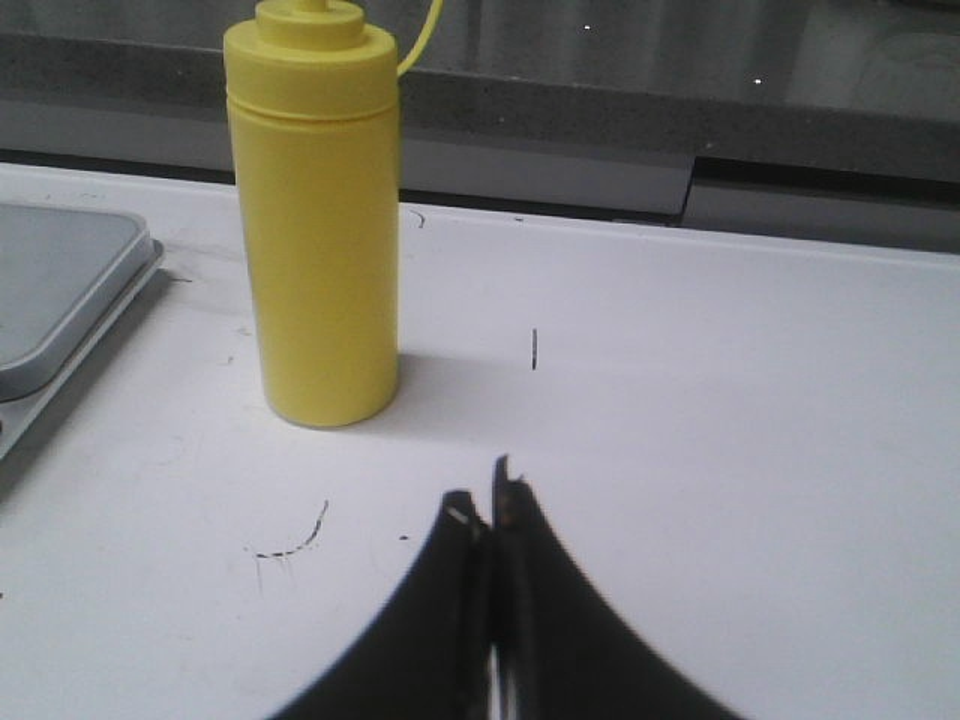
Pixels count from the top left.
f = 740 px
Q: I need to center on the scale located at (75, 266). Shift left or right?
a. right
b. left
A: b.
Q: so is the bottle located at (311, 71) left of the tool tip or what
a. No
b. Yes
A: b.
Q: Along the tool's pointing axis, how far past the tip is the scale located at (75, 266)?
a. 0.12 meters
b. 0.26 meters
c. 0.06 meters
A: b.
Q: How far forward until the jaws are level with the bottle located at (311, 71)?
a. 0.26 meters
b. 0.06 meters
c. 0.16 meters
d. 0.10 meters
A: c.
